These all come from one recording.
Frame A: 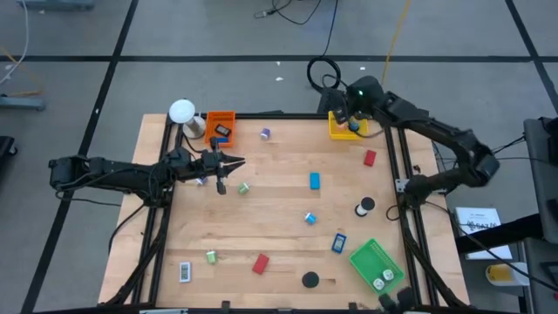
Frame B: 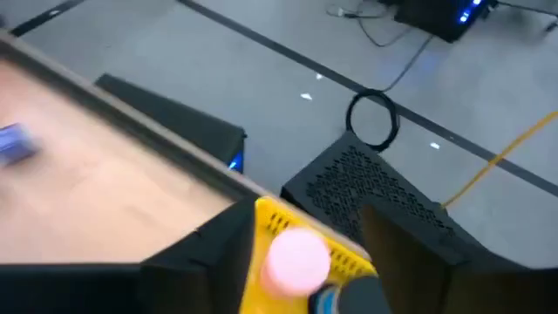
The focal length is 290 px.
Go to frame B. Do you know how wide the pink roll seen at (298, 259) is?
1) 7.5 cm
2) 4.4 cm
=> 2
